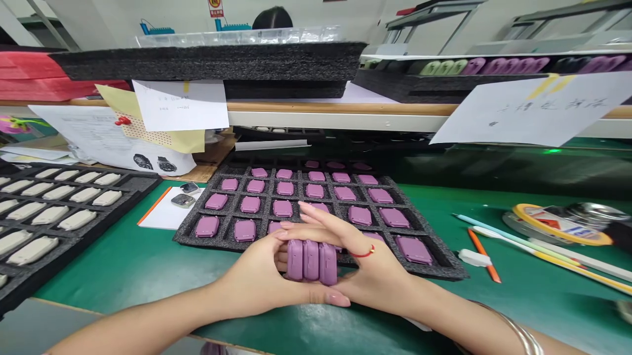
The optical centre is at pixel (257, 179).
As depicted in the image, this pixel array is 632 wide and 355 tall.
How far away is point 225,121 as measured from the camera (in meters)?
0.261

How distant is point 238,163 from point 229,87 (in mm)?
245

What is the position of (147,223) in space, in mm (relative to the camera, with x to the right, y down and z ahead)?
(-222, 119, 320)

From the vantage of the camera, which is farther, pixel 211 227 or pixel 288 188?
pixel 288 188

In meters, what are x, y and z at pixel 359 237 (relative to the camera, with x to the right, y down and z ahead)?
(0.084, 0.064, 0.132)

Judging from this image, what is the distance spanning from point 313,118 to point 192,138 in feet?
0.735

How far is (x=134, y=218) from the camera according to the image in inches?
13.21

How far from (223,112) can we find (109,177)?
0.397m

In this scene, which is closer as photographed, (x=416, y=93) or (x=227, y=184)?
(x=416, y=93)

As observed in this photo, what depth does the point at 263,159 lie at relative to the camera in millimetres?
474

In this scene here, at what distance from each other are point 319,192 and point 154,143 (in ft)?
1.280

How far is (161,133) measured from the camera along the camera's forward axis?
0.320 meters

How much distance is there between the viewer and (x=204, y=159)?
0.504 metres

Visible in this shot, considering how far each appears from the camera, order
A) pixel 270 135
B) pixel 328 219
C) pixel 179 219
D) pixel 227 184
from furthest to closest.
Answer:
pixel 270 135 > pixel 227 184 > pixel 179 219 > pixel 328 219

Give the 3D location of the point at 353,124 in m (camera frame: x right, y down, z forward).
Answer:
(0.150, -0.116, 0.250)

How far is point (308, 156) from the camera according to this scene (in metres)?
0.491

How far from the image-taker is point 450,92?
8.03 inches

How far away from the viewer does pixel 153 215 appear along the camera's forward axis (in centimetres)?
33.1

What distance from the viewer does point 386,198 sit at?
0.337 metres

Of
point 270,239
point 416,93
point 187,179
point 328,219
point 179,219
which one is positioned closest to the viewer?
point 328,219

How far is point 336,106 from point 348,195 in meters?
0.235

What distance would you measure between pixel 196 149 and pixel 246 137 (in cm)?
36.2

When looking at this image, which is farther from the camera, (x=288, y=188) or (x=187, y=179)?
(x=187, y=179)
